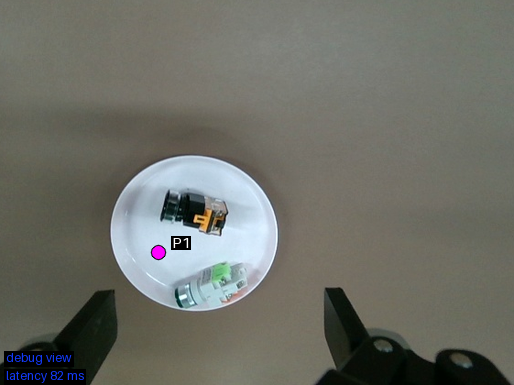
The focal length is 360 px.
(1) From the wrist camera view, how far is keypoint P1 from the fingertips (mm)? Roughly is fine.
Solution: 267
